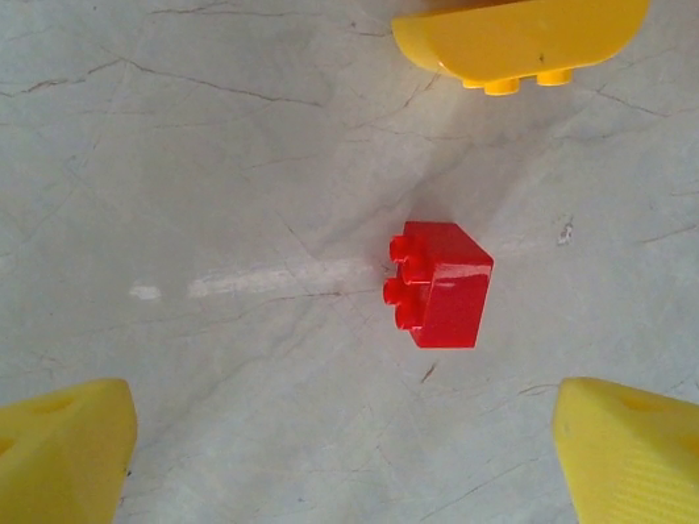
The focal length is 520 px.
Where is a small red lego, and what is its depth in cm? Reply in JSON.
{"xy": [442, 283], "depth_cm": 15.5}
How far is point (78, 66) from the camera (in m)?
0.15
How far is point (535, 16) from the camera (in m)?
0.13
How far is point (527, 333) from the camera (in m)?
0.21
